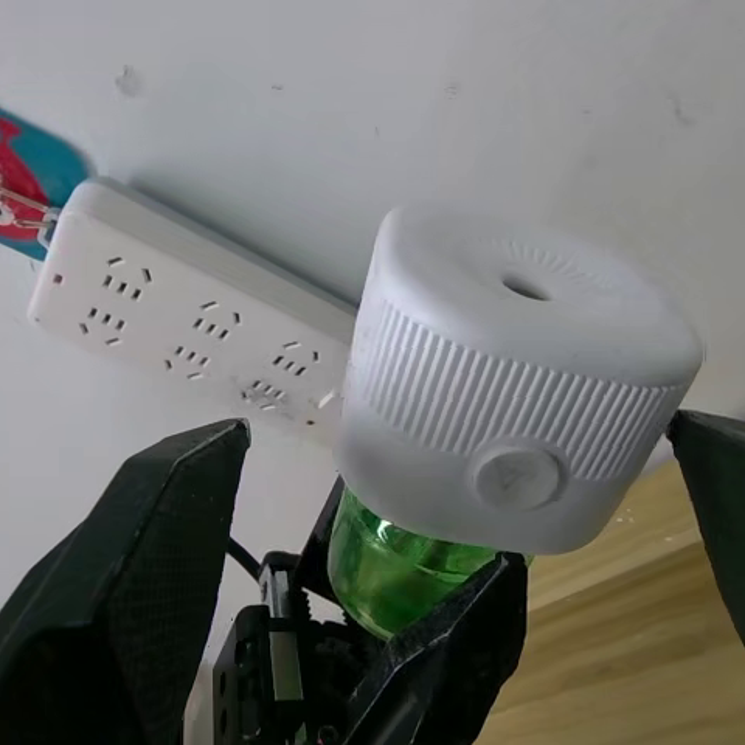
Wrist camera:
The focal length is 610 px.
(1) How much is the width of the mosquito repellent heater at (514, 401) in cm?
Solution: I'd say 5.0 cm.
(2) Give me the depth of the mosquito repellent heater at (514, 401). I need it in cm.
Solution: 8.1 cm, roughly.
